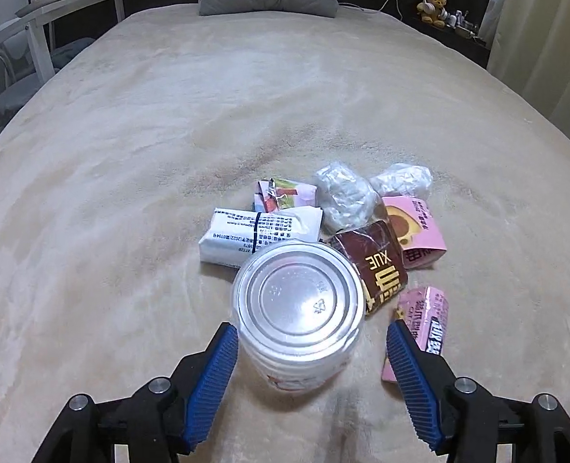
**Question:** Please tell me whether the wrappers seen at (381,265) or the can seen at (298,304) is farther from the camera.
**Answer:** wrappers

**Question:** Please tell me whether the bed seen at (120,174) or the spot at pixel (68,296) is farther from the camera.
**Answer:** bed seen at (120,174)

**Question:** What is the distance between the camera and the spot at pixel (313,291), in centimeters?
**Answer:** 12.4

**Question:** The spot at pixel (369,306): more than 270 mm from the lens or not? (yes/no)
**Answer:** no

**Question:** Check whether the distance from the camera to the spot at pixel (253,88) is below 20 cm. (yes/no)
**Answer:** no

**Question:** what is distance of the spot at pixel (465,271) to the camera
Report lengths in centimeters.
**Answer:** 21.9

